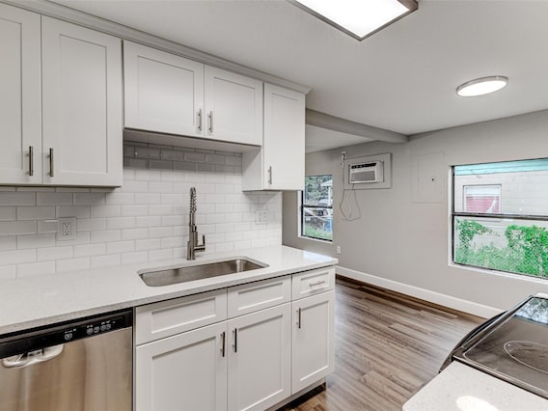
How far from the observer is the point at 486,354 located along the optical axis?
796 millimetres

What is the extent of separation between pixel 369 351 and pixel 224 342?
1608mm

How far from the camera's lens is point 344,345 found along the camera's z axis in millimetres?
2559

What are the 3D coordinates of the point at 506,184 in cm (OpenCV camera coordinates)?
(269, -24, 309)

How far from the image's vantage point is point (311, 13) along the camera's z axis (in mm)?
1327

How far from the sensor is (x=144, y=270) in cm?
171

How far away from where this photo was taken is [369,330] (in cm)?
286

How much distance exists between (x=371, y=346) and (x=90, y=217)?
2.56 meters

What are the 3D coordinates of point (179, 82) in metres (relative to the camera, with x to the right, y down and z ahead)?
(-0.59, -0.78, 1.72)

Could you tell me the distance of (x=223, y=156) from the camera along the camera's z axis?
227 cm

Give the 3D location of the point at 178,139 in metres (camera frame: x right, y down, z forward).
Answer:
(-0.64, -0.44, 1.83)

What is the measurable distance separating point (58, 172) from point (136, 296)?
77 centimetres

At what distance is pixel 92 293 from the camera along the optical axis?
1.28 meters

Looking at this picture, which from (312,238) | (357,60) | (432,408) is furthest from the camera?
(312,238)

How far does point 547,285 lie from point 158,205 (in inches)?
150

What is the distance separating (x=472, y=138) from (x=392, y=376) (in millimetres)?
2865

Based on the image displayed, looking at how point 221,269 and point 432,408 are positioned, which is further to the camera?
point 221,269

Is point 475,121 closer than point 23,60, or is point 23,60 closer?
point 23,60

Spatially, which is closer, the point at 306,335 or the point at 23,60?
the point at 23,60

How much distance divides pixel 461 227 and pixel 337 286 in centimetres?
192

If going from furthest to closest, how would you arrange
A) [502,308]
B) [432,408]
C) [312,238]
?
[312,238] > [502,308] > [432,408]

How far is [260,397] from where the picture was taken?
1.64 metres

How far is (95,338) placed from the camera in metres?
1.14
